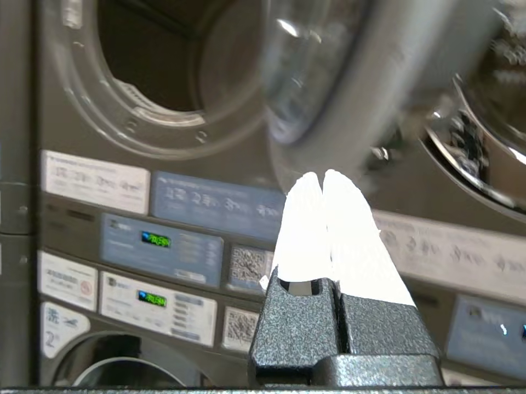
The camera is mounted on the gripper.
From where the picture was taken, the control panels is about 73.4 centimetres away.
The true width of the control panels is 10.9 centimetres.
